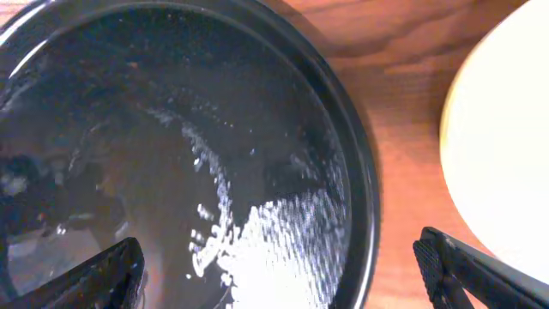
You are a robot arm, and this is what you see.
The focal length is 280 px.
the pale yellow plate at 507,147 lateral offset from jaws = 6.2 inches right
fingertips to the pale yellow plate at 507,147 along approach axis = 3.9 inches
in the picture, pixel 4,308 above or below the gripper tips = below
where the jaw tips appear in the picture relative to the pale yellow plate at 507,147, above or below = below
